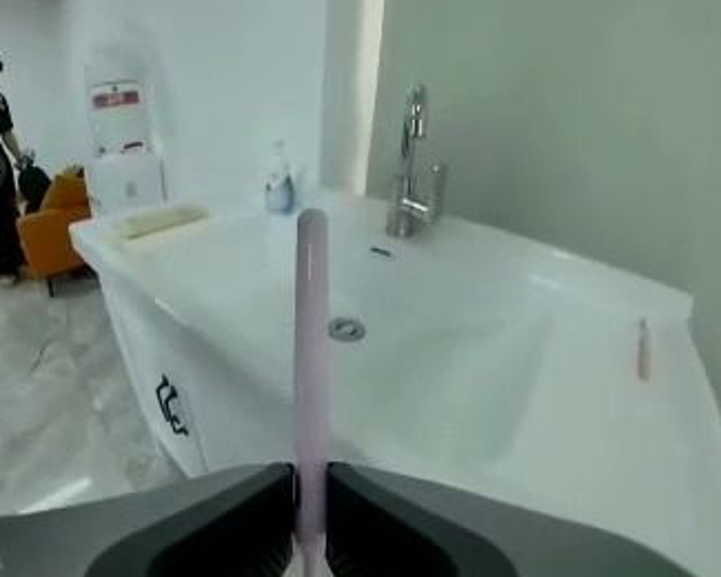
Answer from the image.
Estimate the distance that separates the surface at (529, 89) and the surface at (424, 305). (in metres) Roughly 0.475 meters.
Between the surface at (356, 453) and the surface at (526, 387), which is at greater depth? The surface at (526, 387).
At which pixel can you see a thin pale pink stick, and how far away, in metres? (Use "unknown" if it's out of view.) (311, 380), 0.098 meters
